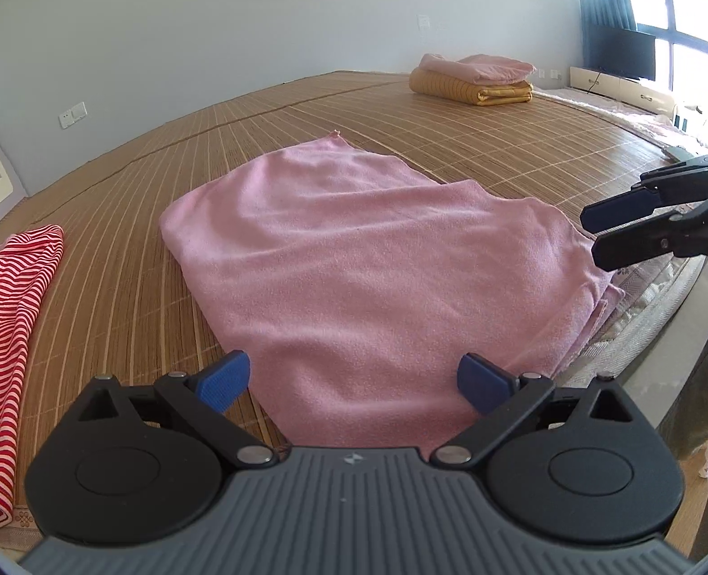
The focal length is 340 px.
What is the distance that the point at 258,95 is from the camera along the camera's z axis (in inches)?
47.53

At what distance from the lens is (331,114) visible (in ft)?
2.022

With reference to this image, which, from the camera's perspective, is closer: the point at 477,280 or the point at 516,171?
the point at 477,280

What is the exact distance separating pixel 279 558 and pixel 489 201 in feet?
0.884

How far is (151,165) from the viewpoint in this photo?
602 millimetres

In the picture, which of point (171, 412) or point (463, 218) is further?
point (463, 218)

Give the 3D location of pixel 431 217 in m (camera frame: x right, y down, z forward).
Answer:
(0.056, -0.050, 0.235)

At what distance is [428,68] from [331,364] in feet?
2.316

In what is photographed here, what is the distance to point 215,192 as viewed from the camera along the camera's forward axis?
1.048 feet

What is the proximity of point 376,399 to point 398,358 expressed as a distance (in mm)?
24

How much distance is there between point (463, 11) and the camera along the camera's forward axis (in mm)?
1614

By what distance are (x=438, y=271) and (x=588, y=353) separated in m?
0.107

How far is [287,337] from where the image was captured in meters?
0.168

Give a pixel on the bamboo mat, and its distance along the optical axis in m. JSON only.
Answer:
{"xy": [513, 143], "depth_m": 0.384}

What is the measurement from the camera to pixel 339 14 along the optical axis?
141.4cm

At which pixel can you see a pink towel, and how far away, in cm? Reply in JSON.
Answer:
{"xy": [365, 260], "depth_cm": 21.1}

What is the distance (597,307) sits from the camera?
0.549ft

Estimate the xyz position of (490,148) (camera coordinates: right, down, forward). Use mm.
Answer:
(174, -177, 379)

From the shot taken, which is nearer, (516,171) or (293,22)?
(516,171)
